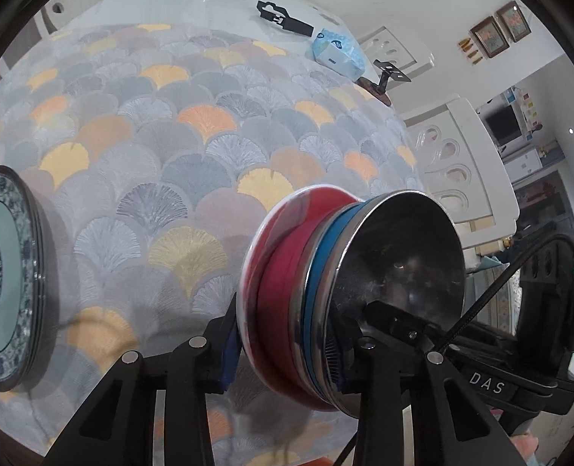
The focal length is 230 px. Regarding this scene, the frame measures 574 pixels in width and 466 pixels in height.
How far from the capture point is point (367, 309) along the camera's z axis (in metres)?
0.14

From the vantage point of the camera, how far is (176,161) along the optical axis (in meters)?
0.17

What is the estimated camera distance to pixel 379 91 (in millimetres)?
395

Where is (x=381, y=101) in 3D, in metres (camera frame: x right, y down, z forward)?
(0.197, -0.273, 0.397)

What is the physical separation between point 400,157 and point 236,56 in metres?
0.30

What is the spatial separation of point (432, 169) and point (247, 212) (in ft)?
1.47

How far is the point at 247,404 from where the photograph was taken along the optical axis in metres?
0.14

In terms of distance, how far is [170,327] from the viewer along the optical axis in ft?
0.44

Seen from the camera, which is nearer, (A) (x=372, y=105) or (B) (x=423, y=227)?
(B) (x=423, y=227)

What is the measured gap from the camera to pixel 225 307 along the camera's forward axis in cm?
15.7

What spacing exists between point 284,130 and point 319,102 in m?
0.10

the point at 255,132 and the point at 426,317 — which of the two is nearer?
the point at 426,317

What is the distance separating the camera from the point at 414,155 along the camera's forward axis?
369mm

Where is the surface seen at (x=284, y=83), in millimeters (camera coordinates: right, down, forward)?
(-2, -201, 266)

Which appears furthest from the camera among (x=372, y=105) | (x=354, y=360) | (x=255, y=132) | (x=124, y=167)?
(x=372, y=105)

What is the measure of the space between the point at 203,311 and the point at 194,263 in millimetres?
35

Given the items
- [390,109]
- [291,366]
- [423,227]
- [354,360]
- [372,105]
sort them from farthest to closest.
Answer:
[390,109] > [372,105] > [423,227] > [291,366] > [354,360]

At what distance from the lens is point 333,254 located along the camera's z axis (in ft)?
0.28

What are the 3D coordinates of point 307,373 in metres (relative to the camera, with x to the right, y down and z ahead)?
(0.009, 0.060, 0.087)

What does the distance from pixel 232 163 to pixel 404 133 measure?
14.18 inches

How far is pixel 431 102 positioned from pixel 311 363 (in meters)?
0.63

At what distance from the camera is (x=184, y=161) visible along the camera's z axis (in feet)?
0.57

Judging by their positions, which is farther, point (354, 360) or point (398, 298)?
point (398, 298)
